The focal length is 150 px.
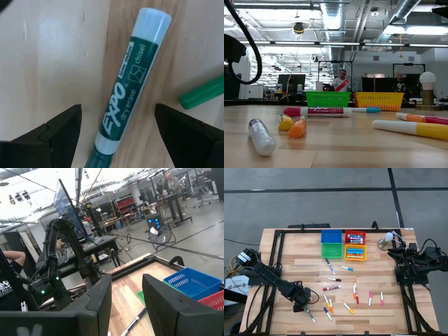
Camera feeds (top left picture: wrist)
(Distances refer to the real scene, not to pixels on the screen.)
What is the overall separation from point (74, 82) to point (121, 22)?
0.164 feet

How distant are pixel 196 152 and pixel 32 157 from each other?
0.067 metres

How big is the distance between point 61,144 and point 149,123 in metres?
0.067

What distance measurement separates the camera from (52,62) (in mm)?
99

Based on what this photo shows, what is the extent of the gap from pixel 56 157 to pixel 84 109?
0.046 meters

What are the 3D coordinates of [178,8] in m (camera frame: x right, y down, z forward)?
(0.041, -0.046, 0.093)

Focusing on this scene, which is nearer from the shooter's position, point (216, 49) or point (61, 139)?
point (61, 139)

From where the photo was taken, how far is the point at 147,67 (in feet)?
0.276

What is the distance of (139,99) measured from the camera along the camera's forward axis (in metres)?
0.107

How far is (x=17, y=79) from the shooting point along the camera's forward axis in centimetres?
10.1

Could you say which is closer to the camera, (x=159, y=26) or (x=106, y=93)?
(x=159, y=26)

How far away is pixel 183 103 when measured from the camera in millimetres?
101

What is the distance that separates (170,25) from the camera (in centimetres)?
9.5

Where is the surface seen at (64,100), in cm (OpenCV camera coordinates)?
(-3.4, 1.2, 10.6)

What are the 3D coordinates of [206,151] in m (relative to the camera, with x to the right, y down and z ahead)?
(0.039, 0.028, 0.062)

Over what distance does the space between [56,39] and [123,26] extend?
4.3 cm

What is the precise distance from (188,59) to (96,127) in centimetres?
7.9

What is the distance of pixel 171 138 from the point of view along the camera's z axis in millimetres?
87

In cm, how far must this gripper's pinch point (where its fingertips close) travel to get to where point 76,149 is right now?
4.6

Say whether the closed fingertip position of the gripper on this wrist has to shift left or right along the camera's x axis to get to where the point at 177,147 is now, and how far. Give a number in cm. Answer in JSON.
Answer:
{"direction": "right", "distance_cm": 2.9}

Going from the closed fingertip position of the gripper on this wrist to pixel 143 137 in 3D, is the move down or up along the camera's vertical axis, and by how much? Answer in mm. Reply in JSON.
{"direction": "down", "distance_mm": 20}

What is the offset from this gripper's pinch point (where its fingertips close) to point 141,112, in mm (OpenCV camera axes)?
(15, 0, 0)

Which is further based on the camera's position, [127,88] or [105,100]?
[105,100]

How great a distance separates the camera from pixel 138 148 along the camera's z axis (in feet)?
0.387

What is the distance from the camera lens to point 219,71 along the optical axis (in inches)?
4.10
